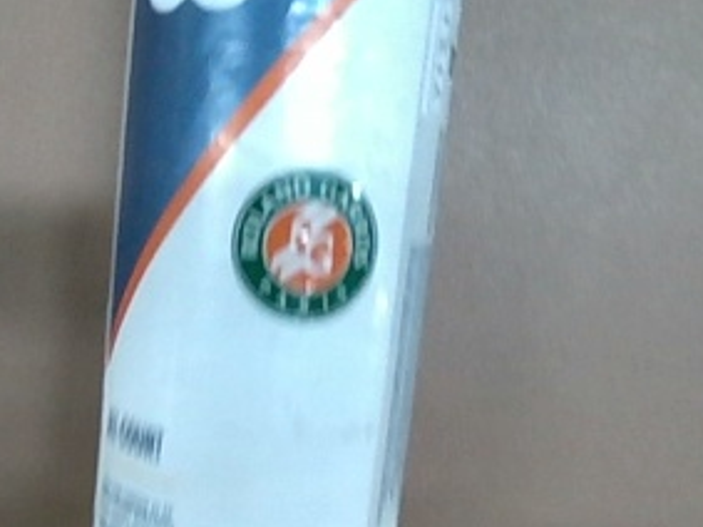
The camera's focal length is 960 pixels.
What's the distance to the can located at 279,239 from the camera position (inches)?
7.6
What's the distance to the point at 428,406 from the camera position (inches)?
10.5
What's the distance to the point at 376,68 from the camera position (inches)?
7.6
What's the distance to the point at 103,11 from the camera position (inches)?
10.0
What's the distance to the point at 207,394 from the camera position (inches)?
7.7
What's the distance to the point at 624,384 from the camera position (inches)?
10.6
